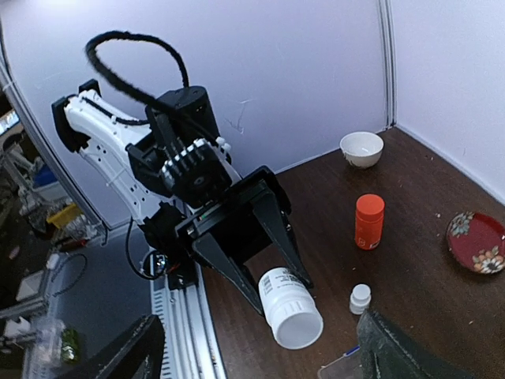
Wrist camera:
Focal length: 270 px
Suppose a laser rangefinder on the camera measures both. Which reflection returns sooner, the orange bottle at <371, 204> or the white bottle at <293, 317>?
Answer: the white bottle
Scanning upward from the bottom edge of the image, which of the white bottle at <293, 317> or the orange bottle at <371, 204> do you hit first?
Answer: the white bottle
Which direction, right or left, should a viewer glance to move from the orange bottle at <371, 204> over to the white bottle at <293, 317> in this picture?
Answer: left
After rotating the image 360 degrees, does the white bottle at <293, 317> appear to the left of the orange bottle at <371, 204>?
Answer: yes
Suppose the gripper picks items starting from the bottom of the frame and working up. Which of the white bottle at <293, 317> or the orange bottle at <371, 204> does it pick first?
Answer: the white bottle
